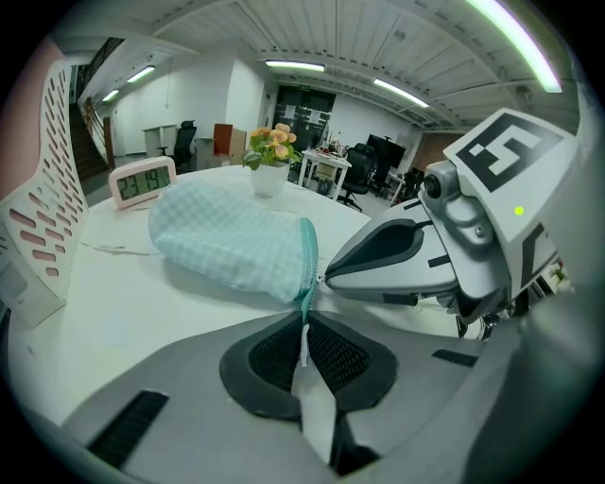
Please report the distance between the lens and pixel (309, 141). A rough figure will do. Roughly 170 centimeters.
In terms of distance to the camera, which is greater: pixel (314, 253) or pixel (357, 292)? Pixel (314, 253) lies farther out.
Distance from pixel (357, 292) to pixel (358, 250)? A rough figure will do. Looks like 4 centimeters.
